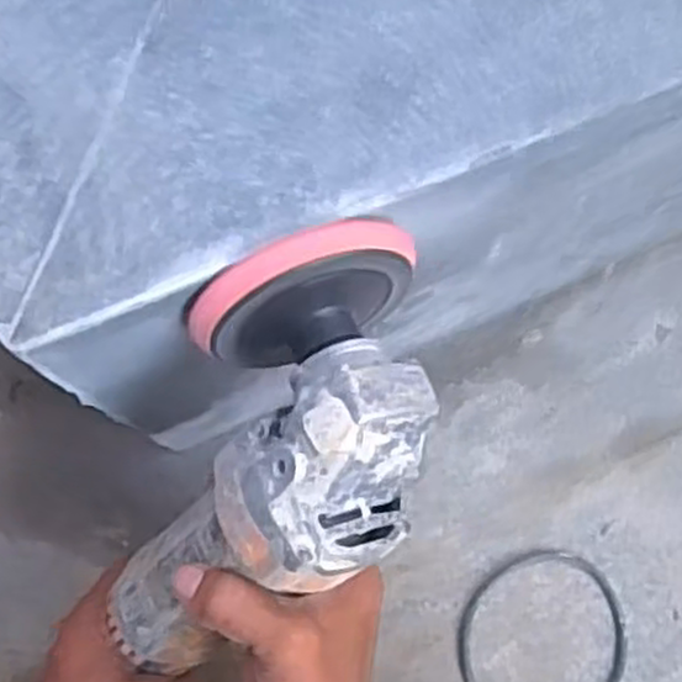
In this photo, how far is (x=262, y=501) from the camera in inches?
14.32

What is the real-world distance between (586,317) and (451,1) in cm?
43.3

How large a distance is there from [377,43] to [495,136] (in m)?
0.057

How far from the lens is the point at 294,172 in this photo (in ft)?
1.190

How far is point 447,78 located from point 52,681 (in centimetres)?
35.3

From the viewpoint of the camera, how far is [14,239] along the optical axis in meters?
0.354

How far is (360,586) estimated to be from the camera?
1.380 ft

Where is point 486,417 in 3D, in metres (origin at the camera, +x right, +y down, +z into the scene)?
(0.118, 0.063, 0.738)

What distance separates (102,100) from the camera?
1.200 ft

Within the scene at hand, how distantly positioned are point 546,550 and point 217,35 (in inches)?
19.65

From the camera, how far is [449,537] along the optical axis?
2.375 feet

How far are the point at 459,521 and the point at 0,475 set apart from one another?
0.356 m

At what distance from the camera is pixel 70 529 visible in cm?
70.3

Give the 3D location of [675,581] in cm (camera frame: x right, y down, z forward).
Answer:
(27.4, 19.7, 72.4)

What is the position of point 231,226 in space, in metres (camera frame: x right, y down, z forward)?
(-0.040, -0.041, 0.357)

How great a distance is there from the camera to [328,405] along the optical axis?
34.7 cm

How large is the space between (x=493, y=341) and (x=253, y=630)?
0.421 metres

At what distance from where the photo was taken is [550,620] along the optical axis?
0.714 m
